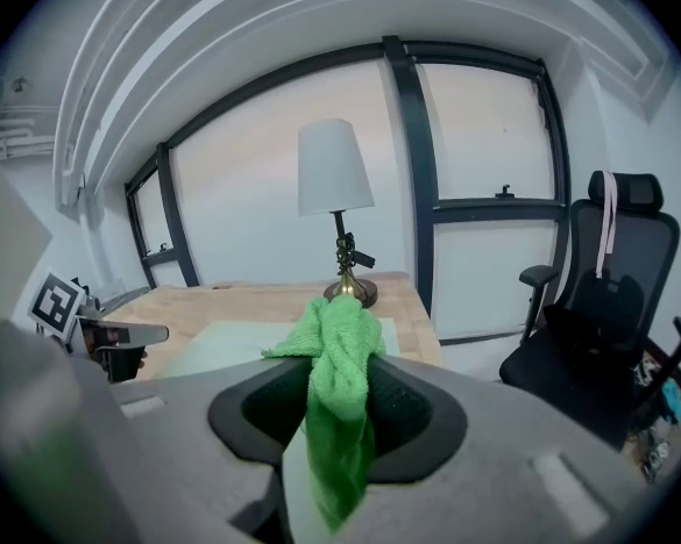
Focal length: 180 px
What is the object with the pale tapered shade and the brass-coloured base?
It is a table lamp.
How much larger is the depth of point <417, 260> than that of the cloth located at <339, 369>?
Roughly 69.6 centimeters.
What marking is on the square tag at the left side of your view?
It has a blocky black-and-white pattern, like a fiducial marker.
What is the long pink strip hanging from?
The black chair's headrest
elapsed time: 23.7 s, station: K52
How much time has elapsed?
The elapsed time is 23.7 s.
